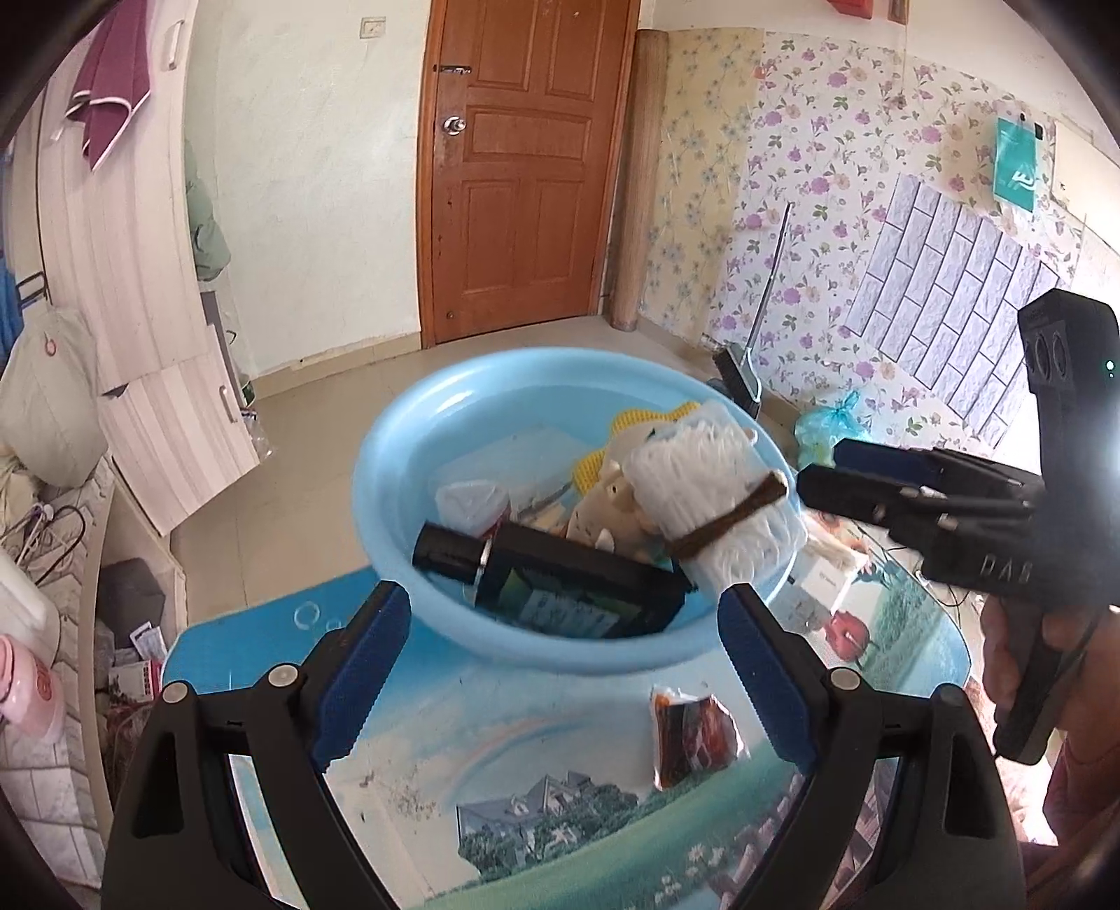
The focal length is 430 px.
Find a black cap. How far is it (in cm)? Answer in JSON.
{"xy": [453, 554], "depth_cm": 18.2}
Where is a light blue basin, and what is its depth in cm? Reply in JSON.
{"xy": [484, 400], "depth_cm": 30.3}
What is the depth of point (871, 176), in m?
0.820
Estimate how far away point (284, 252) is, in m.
1.046
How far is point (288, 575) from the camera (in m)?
0.818
